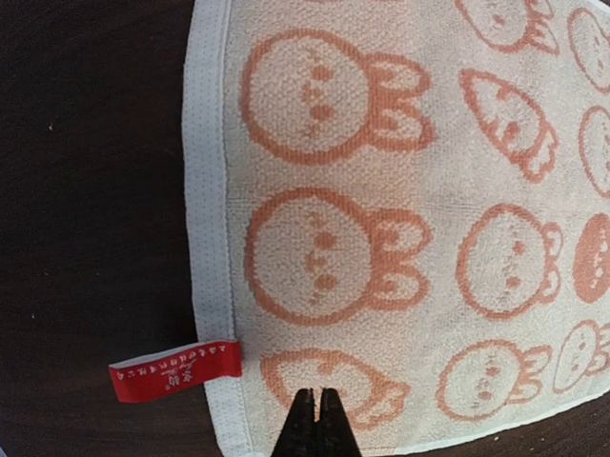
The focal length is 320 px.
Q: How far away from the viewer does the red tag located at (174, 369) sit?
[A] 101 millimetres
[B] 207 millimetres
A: A
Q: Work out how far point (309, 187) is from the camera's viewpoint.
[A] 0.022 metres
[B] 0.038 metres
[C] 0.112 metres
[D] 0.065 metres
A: C
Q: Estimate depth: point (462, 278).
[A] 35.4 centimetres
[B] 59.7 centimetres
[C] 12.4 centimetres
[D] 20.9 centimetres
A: C
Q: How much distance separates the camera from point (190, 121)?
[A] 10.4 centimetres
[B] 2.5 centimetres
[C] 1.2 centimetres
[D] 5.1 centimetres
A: A
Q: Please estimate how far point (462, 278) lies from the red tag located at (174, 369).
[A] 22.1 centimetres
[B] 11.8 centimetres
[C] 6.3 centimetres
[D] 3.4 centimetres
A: B
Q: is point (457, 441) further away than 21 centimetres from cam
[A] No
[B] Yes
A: A
